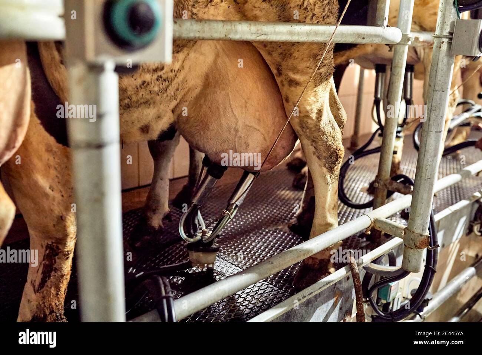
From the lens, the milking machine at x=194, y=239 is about 1.63m away.
